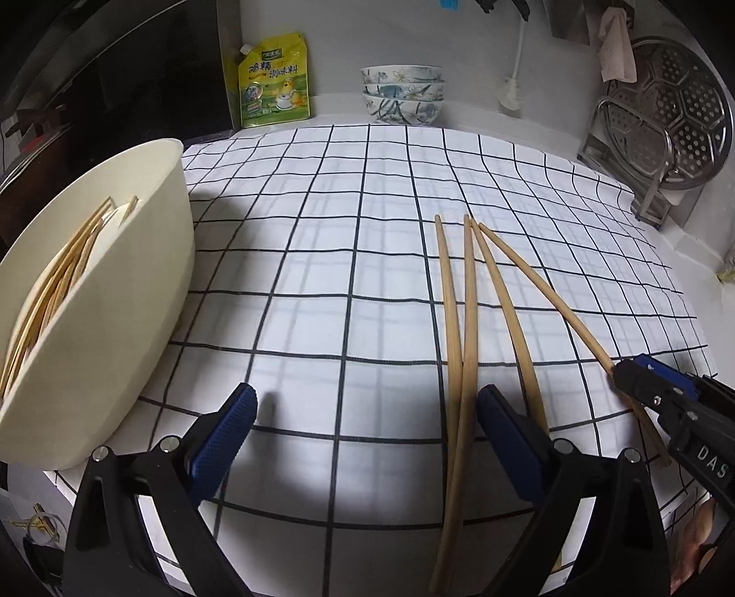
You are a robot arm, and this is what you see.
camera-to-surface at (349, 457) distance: 11 cm
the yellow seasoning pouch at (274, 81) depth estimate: 34 cm
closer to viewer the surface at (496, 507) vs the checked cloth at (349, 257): the surface at (496, 507)
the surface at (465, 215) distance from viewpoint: 21 cm
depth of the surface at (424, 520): 9 cm
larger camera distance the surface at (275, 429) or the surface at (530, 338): the surface at (530, 338)
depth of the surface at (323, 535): 8 cm
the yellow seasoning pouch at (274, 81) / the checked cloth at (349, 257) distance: 42 cm
